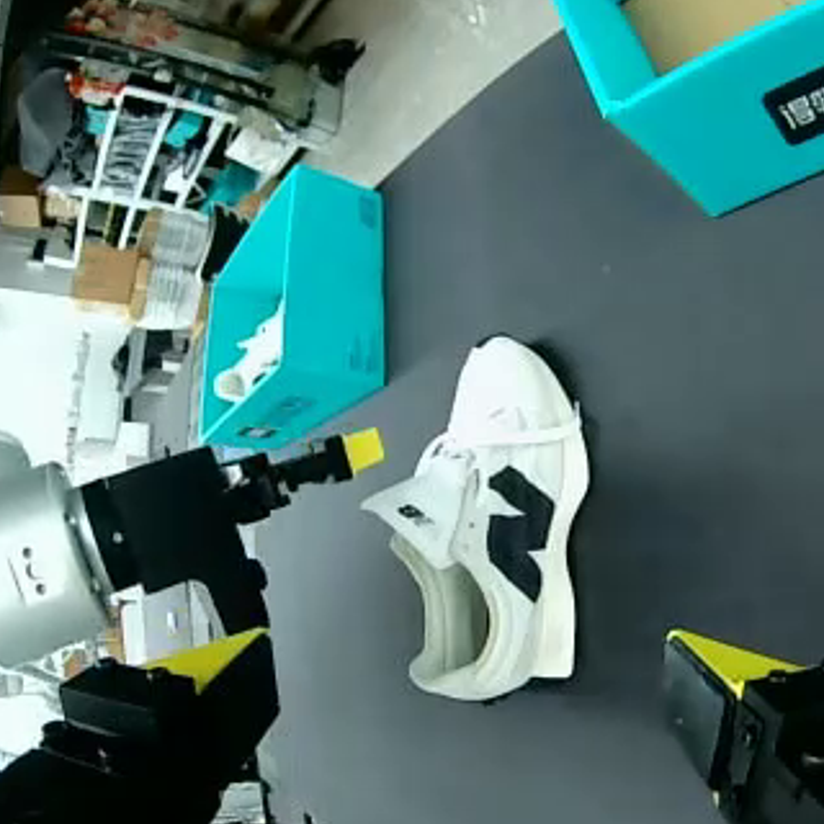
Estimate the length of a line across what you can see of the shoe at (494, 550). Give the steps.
Real size ≈ 22.6 cm
Opposite edges: (454, 399), (529, 678)
Size in the image = √((529 - 454)² + (678 - 399)²) = 289 px
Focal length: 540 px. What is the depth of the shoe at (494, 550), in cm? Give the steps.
Depth = focal length · real size / size in the image = 540 · 22.6 / 289 = 42.2 cm
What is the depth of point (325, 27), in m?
3.512
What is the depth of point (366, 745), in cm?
62.1
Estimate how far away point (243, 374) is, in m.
0.753
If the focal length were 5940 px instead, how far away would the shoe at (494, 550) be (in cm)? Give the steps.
Depth = focal length · real size / size in the image = 5940 · 22.6 / 289 = 464.5 cm
